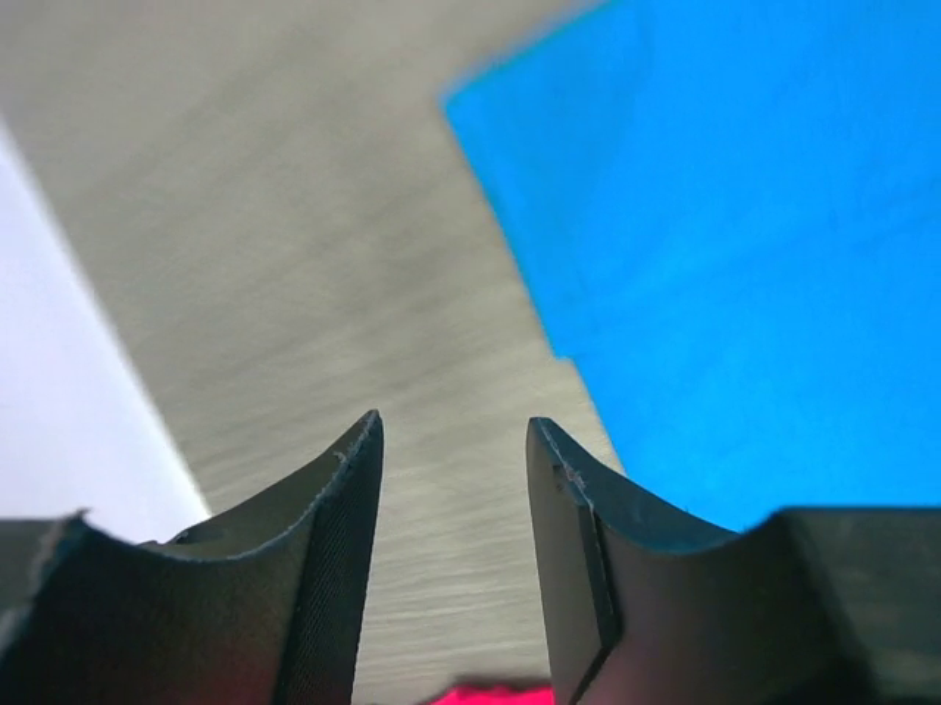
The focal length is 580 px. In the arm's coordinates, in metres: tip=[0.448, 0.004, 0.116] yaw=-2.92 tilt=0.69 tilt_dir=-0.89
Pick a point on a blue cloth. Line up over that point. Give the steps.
Blue cloth: pixel (710, 175)
Where the gripper would land: (549, 335)
Offset right in the image: about 0.059 m
Offset up in the image: about 0.065 m
Image right, in the arm's axes = (cos(yaw), sin(yaw)) = (cos(-2.92), sin(-2.92)) = (-0.976, -0.220)
Image up, in the arm's axes = (-sin(yaw), cos(yaw)) = (0.220, -0.976)
Move = offset right * image right + offset up * image up = 0.059 * (-0.976, -0.220) + 0.065 * (0.220, -0.976) = (-0.043, -0.076) m
Goal = tip + move = (0.448, 0.004) + (-0.043, -0.076) = (0.405, -0.072) m
Distance to move = sqrt((-0.043)^2 + (-0.076)^2) = 0.087 m
Lined up before the move (within 0.02 m)? 0.087 >= 0.02, so no
